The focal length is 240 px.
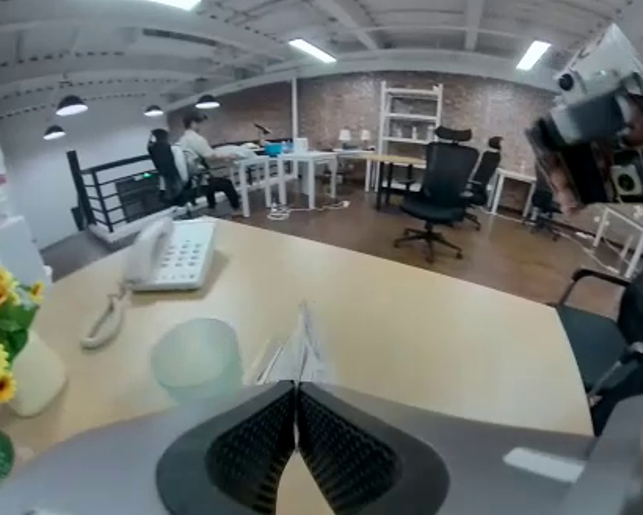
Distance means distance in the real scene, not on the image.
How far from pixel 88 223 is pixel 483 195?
19.114 ft

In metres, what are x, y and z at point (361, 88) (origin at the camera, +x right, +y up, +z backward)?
(0.885, 3.447, -4.364)

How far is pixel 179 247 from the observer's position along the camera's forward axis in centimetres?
44.1

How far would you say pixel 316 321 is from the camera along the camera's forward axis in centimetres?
34.5

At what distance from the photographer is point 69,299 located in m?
0.33

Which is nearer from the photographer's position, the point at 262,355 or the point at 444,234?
the point at 262,355

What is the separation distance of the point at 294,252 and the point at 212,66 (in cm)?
602.9

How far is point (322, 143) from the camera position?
5.12 metres

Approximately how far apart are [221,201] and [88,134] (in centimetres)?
411.8

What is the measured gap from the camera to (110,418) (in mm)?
168

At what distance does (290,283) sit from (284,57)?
5613 millimetres

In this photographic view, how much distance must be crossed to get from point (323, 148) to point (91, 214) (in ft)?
15.41

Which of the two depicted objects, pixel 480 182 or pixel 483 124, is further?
pixel 483 124

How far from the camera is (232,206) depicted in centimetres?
300.0

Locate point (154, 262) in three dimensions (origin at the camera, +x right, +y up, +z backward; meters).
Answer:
(-0.324, -0.007, -0.394)

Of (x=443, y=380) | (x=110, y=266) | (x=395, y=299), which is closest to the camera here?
(x=443, y=380)

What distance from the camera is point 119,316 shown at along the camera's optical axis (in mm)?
301

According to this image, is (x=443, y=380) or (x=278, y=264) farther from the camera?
(x=278, y=264)

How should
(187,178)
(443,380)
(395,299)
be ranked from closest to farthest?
(443,380) < (395,299) < (187,178)

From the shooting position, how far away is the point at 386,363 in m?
0.28

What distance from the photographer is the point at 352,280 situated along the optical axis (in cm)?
44.6

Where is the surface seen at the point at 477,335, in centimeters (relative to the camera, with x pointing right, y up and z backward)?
(24.3, -11.5, -32.7)

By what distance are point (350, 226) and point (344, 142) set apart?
7.771 ft
